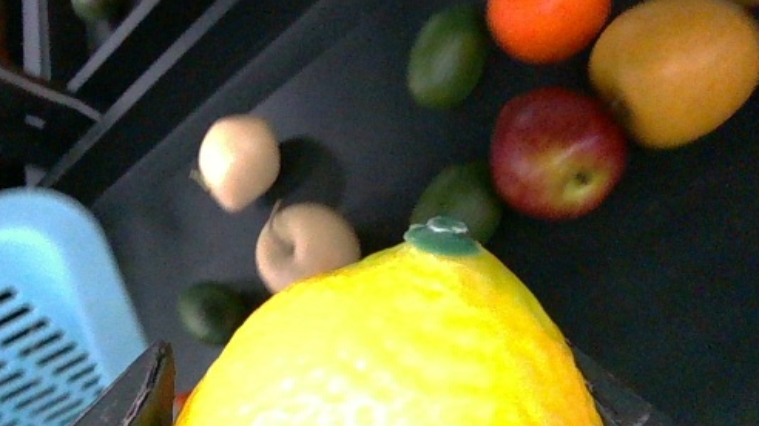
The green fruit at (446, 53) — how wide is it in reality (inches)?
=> approx. 2.3 inches
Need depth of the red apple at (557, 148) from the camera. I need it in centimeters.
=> approx. 36.6 centimeters
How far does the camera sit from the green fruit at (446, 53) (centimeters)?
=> approx. 45.6 centimeters
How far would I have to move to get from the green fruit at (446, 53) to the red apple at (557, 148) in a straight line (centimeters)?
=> approx. 13.1 centimeters
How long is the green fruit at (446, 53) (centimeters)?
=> approx. 8.3 centimeters
